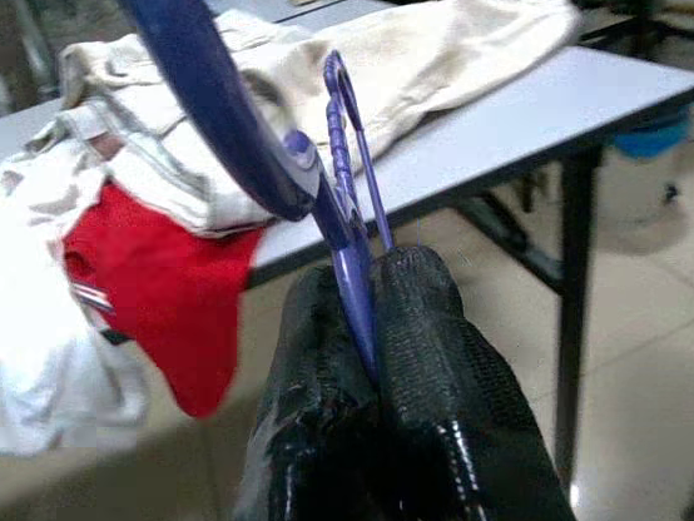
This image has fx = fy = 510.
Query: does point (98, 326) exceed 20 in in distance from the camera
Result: No
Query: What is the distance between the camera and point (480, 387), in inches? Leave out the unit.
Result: 2.4
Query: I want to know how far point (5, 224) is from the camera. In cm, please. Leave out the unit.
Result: 36.3
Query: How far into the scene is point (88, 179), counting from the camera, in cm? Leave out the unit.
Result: 41.3
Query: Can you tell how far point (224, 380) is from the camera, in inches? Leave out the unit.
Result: 13.0
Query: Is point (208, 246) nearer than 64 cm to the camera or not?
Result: Yes
